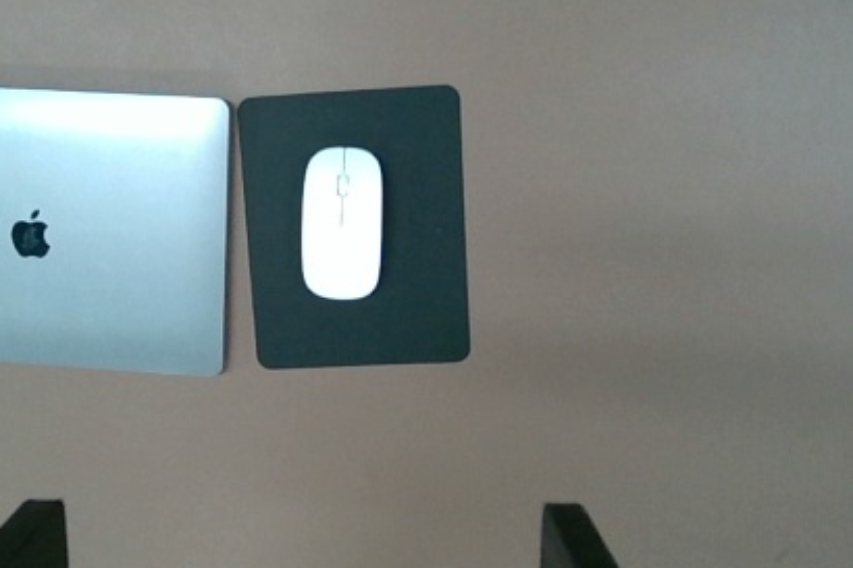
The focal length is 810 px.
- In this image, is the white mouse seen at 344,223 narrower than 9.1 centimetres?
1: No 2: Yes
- 2
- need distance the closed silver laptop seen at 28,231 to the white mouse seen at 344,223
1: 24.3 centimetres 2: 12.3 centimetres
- 1
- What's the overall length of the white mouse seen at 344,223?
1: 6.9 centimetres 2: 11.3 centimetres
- 2
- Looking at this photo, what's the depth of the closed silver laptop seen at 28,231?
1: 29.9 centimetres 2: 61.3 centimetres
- 2
